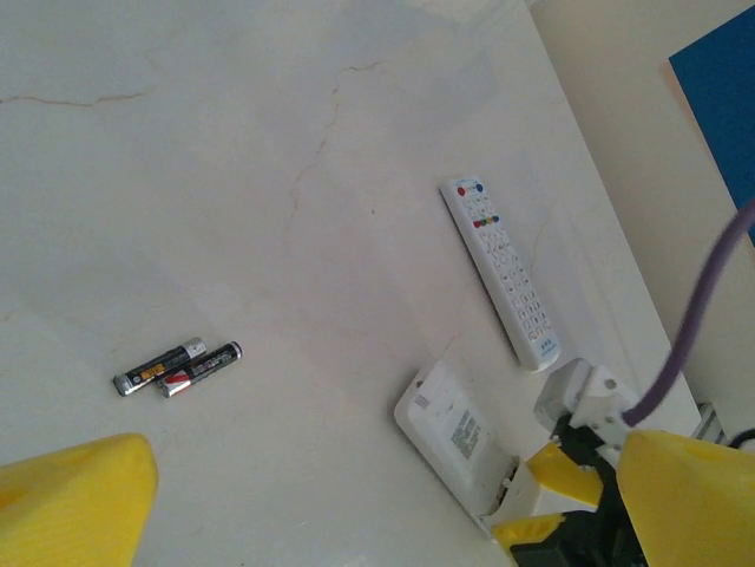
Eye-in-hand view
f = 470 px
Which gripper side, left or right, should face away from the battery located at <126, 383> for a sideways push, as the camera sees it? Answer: right
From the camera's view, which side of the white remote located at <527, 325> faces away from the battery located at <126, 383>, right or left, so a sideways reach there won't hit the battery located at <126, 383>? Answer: right
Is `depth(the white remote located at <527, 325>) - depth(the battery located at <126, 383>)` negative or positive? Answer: positive
